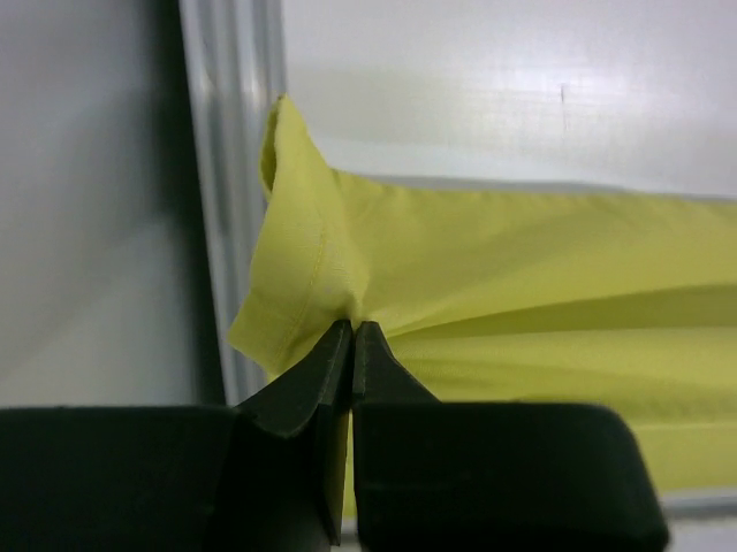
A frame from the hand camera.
How much further from the lens than the raised leg @ column 311, row 276 is point column 713, row 443? (Unit: cm) Format: JSON
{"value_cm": 21.0}
Pick the farther one: point column 326, row 66 or point column 593, row 367. Format: JSON
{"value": "point column 593, row 367"}
Are the camera and point column 647, row 92 separated by more than 20 cm? Format: JSON
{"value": true}
Would point column 539, row 20 be more than 10 cm from the camera in this shot? Format: JSON
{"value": true}
